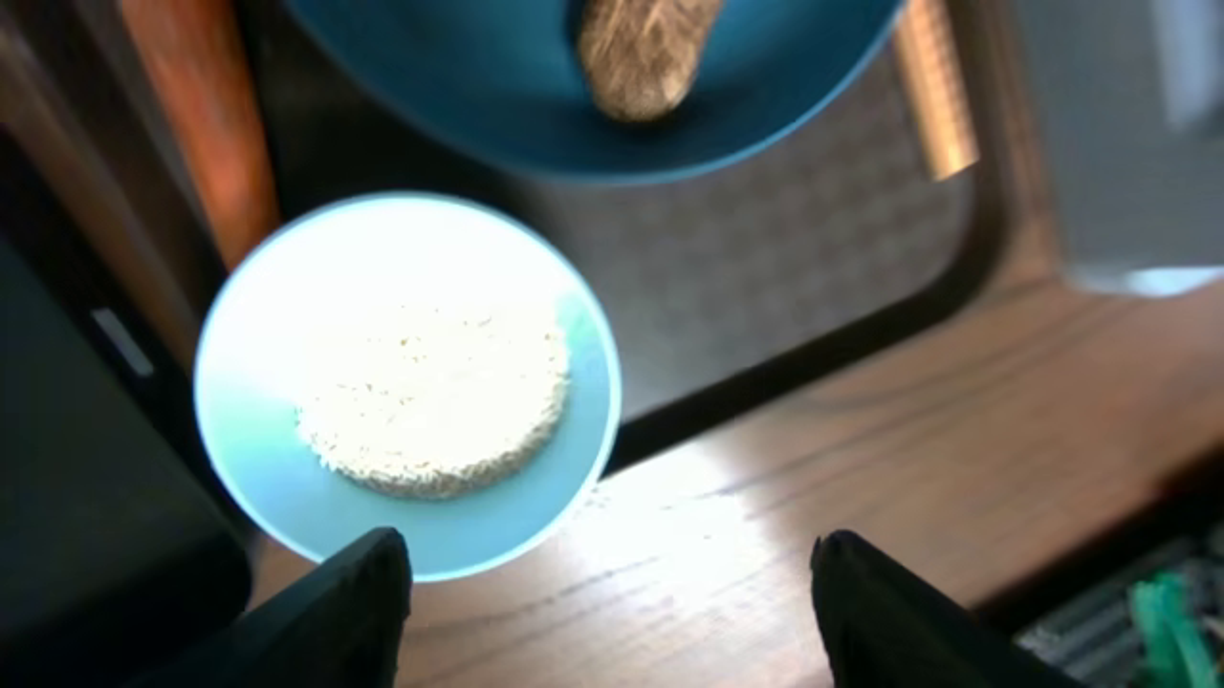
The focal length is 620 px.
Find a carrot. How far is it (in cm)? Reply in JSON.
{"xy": [192, 115], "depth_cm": 17.5}
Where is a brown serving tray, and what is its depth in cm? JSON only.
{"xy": [804, 268], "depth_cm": 24.6}
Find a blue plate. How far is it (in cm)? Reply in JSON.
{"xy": [555, 115], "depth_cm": 20.6}
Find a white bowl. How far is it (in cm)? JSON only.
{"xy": [414, 383], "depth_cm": 21.5}
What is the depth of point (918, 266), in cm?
25.7
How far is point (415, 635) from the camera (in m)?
0.252
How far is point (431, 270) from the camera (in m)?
0.211
